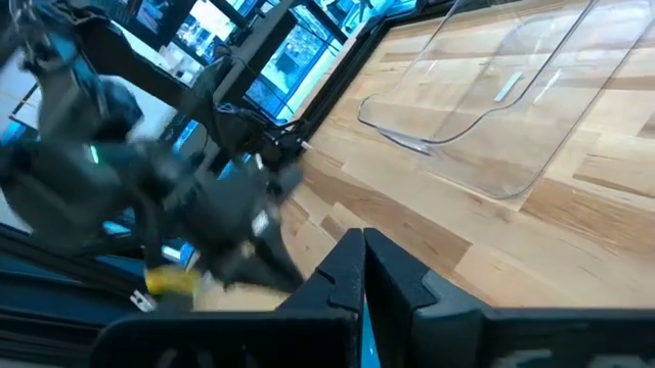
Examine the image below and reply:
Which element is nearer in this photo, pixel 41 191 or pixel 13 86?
pixel 41 191

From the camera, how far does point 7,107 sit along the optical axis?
8.548 feet

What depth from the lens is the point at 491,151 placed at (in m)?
0.348

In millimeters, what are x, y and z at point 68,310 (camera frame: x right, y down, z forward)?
(-1880, 886, 2317)

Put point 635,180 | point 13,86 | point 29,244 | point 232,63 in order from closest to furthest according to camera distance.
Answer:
point 635,180, point 29,244, point 232,63, point 13,86

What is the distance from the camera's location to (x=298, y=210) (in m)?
0.576

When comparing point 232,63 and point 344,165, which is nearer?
point 344,165

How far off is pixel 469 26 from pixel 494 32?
6.3cm

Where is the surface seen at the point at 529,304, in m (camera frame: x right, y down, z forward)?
(0.147, 0.090, 0.247)

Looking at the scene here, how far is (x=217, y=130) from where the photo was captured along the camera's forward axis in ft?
1.954

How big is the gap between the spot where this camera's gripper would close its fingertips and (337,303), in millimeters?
50

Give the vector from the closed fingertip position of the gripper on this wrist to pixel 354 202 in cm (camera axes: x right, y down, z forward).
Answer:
(1.8, 0.7, 36.1)

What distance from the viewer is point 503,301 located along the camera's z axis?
0.860ft

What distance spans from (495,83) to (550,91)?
0.237ft

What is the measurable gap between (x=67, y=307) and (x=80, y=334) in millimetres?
220

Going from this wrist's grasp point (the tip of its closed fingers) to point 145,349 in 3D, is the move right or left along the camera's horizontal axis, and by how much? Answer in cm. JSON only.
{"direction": "left", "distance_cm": 3.1}

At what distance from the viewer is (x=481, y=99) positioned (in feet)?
1.309

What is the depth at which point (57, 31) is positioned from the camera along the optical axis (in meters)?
0.361

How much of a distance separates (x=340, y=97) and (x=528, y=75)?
0.399m

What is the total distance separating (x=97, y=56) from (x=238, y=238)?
0.375 m

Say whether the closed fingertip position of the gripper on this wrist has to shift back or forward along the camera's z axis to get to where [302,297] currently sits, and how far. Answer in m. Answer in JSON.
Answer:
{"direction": "back", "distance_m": 0.048}

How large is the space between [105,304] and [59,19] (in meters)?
2.784

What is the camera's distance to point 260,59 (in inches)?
39.72

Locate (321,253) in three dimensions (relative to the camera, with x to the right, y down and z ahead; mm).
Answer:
(-17, 95, 463)

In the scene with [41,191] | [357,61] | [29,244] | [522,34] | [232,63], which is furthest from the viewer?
[232,63]

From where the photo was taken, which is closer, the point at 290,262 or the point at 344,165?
the point at 290,262

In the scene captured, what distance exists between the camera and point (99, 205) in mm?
212
